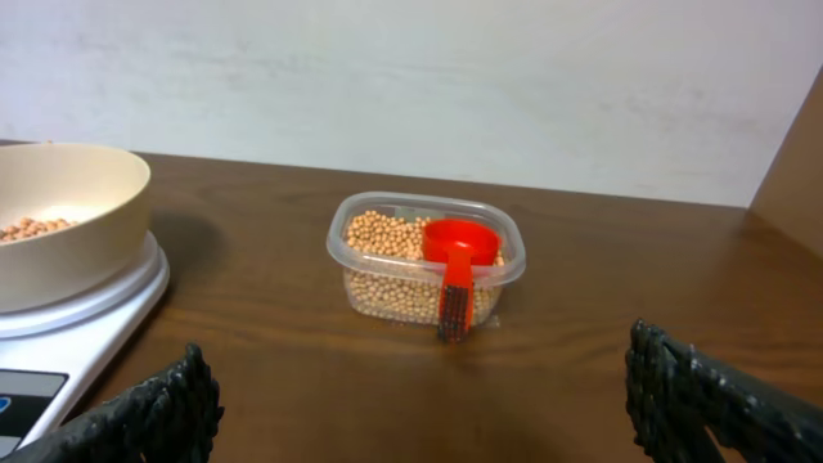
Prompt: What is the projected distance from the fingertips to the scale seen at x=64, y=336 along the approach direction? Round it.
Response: around 15cm

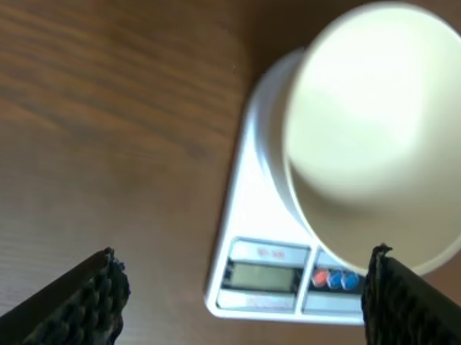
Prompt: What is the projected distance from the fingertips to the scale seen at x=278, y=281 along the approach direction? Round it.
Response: around 16cm

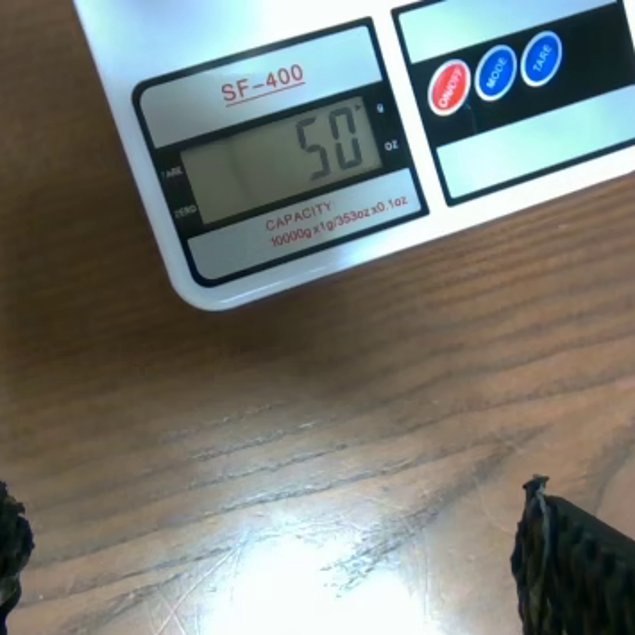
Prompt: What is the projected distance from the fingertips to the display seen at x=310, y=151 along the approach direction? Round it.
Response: around 9cm

